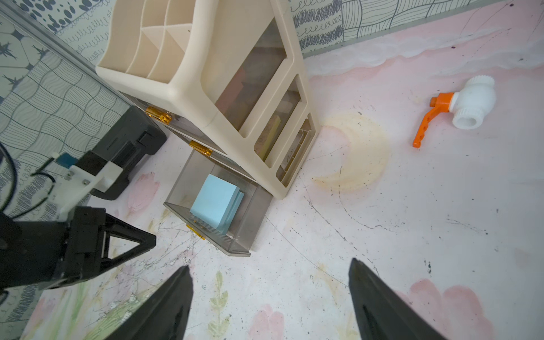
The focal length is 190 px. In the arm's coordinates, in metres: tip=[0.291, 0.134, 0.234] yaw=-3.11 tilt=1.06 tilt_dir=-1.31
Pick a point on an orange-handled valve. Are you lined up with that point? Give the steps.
Orange-handled valve: pixel (441, 102)
Going straight down, the gripper lands at: (328, 286)
Offset right in the image ≈ 0.206 m
Offset up in the image ≈ 0.223 m
Image right, in the arm's axes = (cos(yaw), sin(yaw)) = (cos(-3.11), sin(-3.11)) = (-1.000, -0.032)
Image up, in the arm's axes = (-sin(yaw), cos(yaw)) = (0.032, -1.000)
Move = offset right × image right + offset up × image up = 0.206 × (-1.000, -0.032) + 0.223 × (0.032, -1.000) = (-0.199, -0.230) m
Target = tip + move = (0.291, 0.134) + (-0.199, -0.230) = (0.092, -0.096) m
Distance to move = √((-0.199)² + (-0.230)²) = 0.304 m
Lined up (within 0.02 m)? 0.304 ≥ 0.02, so no
